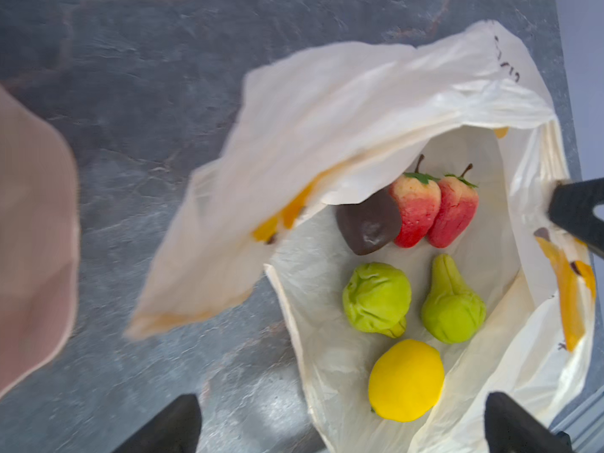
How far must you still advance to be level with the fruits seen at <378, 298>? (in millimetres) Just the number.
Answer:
149
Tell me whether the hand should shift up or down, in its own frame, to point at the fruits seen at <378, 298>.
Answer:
down
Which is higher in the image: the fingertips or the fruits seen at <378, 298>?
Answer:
The fruits seen at <378, 298>
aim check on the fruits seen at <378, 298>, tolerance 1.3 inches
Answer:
No
